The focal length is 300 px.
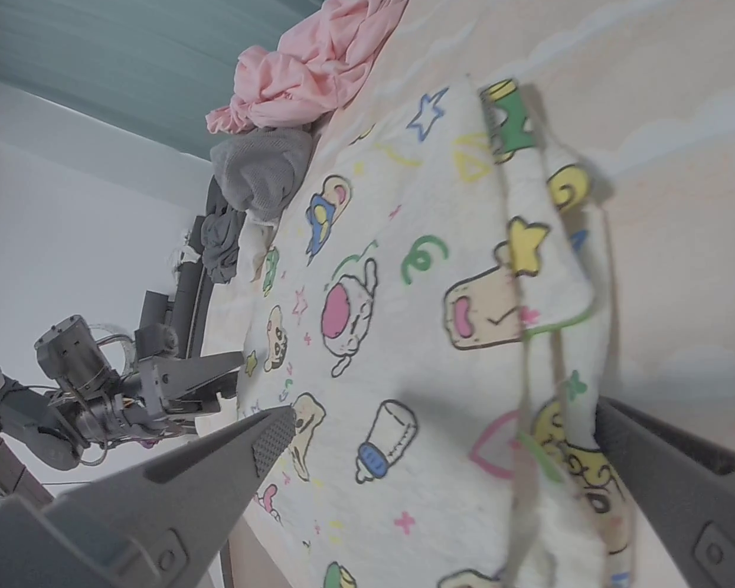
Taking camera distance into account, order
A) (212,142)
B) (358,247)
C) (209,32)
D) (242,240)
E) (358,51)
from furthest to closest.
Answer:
(212,142) > (209,32) > (242,240) > (358,51) > (358,247)

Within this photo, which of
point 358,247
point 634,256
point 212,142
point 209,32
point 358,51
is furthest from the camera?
point 212,142

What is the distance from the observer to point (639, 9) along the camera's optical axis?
0.204 ft

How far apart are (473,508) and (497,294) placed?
0.068m

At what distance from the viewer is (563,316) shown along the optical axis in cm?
8.0

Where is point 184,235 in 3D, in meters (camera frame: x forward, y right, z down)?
(2.271, -1.461, -0.423)

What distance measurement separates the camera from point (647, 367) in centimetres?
6.4

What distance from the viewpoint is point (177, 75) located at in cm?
145.2

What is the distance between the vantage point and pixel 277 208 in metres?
0.407

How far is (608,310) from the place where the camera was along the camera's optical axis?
7.4 centimetres

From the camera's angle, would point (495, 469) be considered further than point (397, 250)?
No

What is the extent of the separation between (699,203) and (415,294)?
10.1 centimetres

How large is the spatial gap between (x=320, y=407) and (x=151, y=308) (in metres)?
2.382

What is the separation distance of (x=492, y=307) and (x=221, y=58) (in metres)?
1.998

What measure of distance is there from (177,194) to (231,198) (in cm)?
226.7

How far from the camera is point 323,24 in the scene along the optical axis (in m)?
0.304

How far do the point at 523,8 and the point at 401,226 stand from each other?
0.160 m

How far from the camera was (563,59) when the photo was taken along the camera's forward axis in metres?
0.096

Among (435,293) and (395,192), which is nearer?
(435,293)

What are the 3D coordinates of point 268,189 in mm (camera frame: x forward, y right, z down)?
(378, -130, -130)

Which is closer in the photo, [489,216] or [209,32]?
[489,216]

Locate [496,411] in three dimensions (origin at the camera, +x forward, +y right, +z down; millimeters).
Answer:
(84, 37, 36)

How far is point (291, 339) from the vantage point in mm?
202
